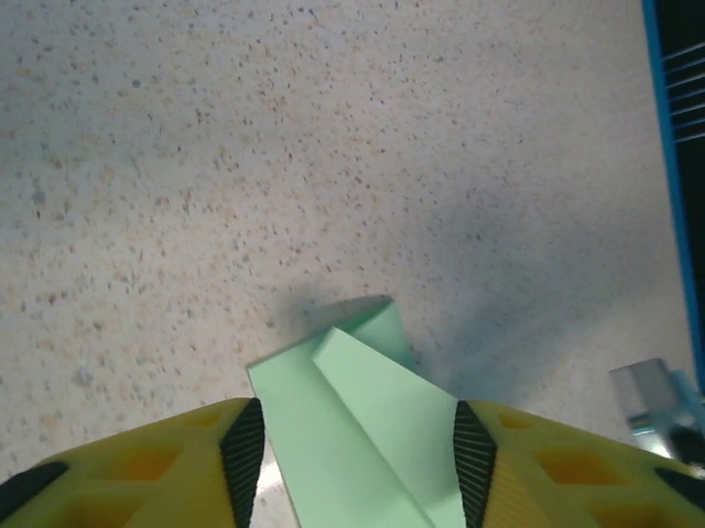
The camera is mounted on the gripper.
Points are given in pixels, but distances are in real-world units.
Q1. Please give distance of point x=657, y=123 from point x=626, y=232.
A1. Somewhere around 17.8 cm.

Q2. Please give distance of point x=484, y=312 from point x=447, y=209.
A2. Somewhere around 8.1 cm.

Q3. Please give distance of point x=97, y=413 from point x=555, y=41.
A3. Somewhere around 45.5 cm.

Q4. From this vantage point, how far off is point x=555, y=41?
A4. Depth: 39.5 cm.

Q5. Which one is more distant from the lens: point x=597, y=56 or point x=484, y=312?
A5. Point x=597, y=56 is the more distant one.

